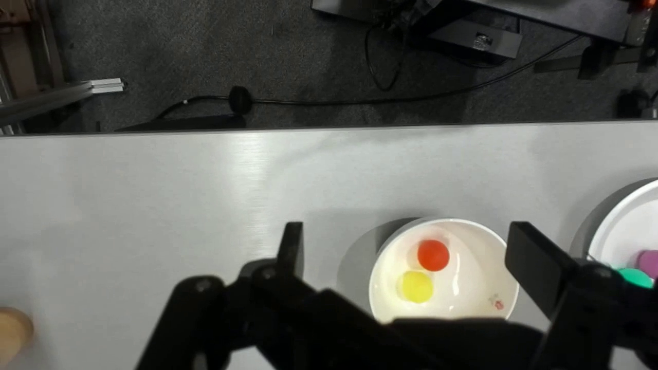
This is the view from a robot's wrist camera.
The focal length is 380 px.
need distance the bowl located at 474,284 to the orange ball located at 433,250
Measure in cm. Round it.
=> About 8 centimetres, straight-line.
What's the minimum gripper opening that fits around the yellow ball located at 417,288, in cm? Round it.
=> roughly 4 centimetres
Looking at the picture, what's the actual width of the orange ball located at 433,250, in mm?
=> The orange ball located at 433,250: about 40 millimetres.
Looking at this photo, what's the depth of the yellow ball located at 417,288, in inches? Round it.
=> It's 19 inches away.
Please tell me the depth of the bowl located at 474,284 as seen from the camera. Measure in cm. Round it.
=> I'd say 50 centimetres.
